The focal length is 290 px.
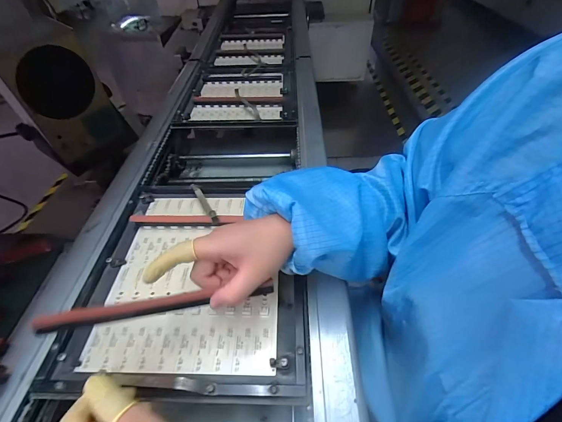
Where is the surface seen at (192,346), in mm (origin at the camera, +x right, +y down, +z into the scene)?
(-97, 148, 315)

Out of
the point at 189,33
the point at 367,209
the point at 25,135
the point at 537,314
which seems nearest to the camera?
the point at 537,314

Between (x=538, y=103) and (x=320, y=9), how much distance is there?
1.818 meters

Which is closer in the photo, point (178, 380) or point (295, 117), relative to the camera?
point (178, 380)

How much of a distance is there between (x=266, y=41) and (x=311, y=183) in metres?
0.806

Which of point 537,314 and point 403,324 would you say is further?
point 403,324

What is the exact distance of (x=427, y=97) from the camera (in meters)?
2.065

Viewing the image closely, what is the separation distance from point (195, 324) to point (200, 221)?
146 millimetres

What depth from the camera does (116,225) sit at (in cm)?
43.2

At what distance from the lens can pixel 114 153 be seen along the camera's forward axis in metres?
0.623

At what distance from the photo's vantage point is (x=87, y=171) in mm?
586

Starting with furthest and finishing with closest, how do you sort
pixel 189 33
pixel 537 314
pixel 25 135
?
pixel 189 33
pixel 25 135
pixel 537 314

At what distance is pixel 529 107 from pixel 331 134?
6.905ft

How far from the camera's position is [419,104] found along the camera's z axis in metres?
2.026

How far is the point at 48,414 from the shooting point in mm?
305

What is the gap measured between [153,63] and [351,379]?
1758mm

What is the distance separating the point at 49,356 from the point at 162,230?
0.190 metres

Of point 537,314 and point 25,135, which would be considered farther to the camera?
point 25,135

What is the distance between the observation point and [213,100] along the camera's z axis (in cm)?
67.0

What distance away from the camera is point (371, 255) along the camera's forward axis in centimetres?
36.1

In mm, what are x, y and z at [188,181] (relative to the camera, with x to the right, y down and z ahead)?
(-196, -63, 616)

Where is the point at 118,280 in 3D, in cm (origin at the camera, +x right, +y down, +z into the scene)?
(-20.9, 9.0, 37.0)

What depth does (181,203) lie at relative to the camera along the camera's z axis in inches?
18.40
